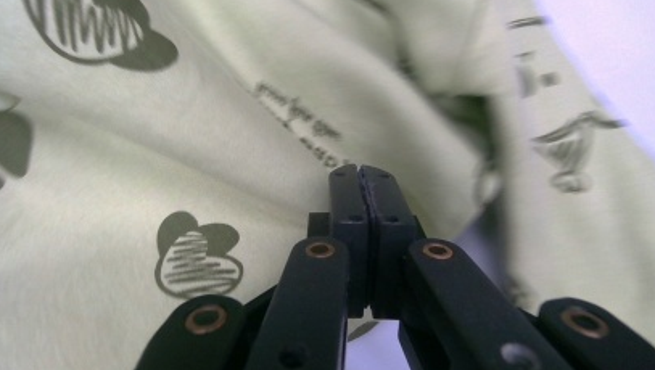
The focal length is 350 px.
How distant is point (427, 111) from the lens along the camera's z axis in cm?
11.8

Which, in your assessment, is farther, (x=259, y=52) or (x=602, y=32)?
(x=602, y=32)

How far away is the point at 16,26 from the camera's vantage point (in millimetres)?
103

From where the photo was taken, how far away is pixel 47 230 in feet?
0.333

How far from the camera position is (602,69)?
15.7 cm

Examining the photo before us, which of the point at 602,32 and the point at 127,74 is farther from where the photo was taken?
the point at 602,32

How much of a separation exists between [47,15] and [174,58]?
3.7cm

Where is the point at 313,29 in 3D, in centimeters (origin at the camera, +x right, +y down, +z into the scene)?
(-0.5, -5.1, 11.4)

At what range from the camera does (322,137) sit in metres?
0.119

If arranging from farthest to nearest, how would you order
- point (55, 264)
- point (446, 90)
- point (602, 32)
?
point (602, 32) > point (446, 90) > point (55, 264)

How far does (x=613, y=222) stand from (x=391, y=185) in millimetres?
99

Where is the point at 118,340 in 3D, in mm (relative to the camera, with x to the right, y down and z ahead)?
(-59, 44, 99)

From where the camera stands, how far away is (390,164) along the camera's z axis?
121mm

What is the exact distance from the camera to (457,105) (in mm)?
132

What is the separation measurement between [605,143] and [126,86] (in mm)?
179

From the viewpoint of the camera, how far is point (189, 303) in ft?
0.206

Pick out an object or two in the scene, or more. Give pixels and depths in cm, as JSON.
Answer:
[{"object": "printed cloth", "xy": [192, 129], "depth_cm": 11.6}]

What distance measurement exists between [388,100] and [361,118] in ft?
0.035
